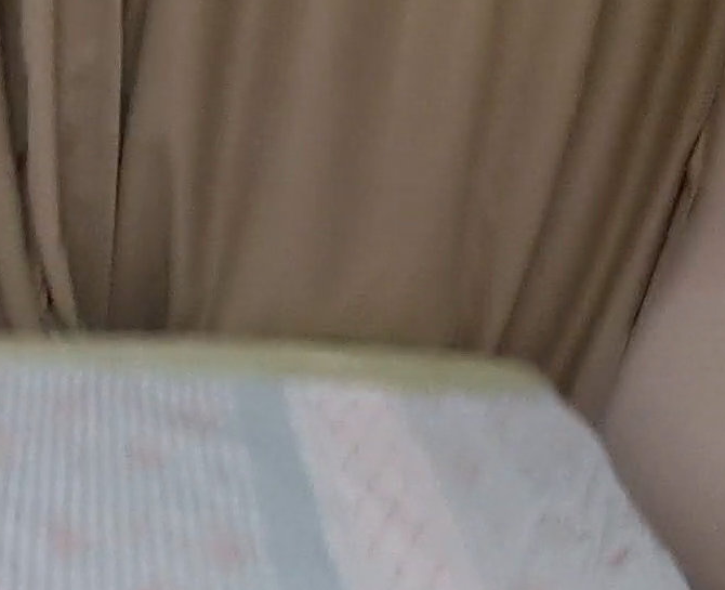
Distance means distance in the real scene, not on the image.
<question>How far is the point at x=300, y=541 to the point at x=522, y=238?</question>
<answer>About 59 centimeters</answer>
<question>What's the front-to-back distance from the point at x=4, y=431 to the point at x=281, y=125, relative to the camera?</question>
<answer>About 17 centimeters</answer>
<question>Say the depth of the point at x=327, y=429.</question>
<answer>About 82 centimeters</answer>
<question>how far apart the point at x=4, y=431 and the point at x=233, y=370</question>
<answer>About 31 centimeters</answer>
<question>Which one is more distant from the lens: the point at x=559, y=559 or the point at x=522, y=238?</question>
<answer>The point at x=522, y=238</answer>
